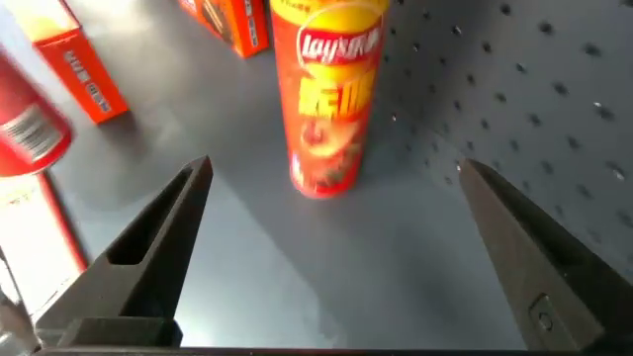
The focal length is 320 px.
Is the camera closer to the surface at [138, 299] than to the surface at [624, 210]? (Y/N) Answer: Y
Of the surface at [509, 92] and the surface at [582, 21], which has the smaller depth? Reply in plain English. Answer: Looking at the surface at [509, 92] and the surface at [582, 21], what sits nearer the lens is the surface at [582, 21].
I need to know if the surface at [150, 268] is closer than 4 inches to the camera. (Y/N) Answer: Y
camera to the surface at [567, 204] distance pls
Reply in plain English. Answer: The camera depth at the surface at [567, 204] is 8.8 inches.
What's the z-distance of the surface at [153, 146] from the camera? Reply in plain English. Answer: In this image, the depth of the surface at [153, 146] is roughly 13.5 inches.
